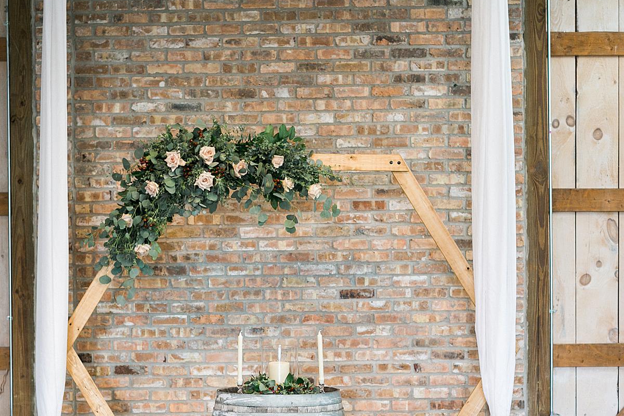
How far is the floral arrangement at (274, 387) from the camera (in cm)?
359.4
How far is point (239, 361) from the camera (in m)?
3.635
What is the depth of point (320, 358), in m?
3.666
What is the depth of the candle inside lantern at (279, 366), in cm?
361.1
